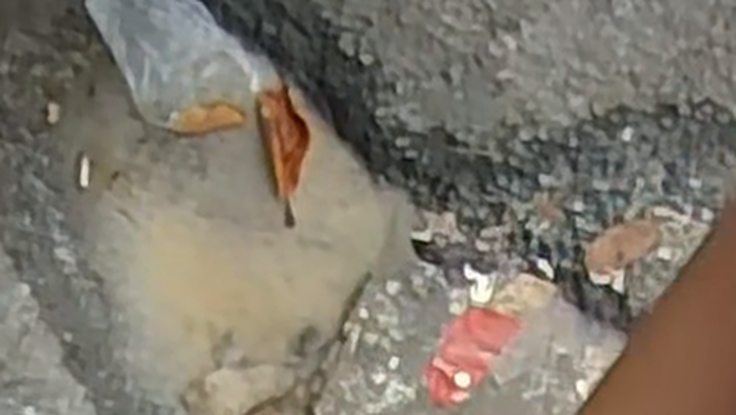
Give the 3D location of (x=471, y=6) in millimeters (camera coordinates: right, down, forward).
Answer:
(110, -217, 1495)

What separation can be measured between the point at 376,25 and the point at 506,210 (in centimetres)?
24.5

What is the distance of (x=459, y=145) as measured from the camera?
145.0cm

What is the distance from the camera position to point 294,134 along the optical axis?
147.2 cm

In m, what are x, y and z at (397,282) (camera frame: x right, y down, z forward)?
(0.029, 0.076, 1.408)

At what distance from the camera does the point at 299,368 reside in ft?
4.497

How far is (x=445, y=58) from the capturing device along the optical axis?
1.473 meters

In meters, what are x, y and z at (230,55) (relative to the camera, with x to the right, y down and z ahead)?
(-0.148, -0.164, 1.464)

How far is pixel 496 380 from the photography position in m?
1.379

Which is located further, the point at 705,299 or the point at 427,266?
the point at 427,266

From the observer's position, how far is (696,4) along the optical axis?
59.49 inches

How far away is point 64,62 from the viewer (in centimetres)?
149.2

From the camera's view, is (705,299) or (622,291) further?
(622,291)

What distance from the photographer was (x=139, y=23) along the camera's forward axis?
4.751 ft

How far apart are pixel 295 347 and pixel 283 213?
14.7cm

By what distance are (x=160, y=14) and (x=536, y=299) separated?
492 millimetres

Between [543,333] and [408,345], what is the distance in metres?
0.135

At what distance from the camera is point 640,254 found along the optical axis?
4.641ft

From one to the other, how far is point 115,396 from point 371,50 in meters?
0.457

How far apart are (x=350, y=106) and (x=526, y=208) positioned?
21.4 cm
